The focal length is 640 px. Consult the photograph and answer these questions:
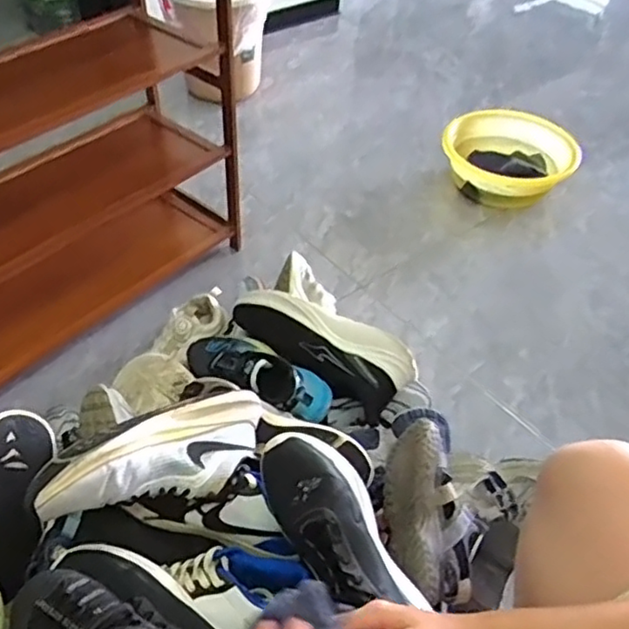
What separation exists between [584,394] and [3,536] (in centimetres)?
88.7

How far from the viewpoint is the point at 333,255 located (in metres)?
1.291

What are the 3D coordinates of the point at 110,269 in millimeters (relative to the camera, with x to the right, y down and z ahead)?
(-384, -81, 1195)

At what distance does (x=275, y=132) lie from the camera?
1632 mm

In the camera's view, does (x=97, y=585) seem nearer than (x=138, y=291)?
Yes

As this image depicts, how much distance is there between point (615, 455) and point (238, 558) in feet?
1.356

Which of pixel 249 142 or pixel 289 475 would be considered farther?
pixel 249 142

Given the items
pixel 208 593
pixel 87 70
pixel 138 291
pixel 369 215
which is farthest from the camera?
pixel 369 215

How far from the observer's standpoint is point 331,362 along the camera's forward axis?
897mm

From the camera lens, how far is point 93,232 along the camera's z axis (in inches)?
46.27

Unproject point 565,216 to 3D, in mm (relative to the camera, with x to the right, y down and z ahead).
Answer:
(536, -206, 1411)

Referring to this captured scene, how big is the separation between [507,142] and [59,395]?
3.603ft

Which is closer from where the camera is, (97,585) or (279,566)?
(97,585)

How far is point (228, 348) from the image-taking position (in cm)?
93.7

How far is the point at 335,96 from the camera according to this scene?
5.427ft

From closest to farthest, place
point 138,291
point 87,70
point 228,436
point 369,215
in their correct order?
point 228,436
point 87,70
point 138,291
point 369,215

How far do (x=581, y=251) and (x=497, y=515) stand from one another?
2.305ft

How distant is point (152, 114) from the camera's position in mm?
1184

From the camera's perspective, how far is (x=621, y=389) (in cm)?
107.9

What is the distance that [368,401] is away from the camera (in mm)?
893

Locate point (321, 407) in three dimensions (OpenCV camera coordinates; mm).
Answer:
(8, 132, 895)

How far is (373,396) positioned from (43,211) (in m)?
0.674

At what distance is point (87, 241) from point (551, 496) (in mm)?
949
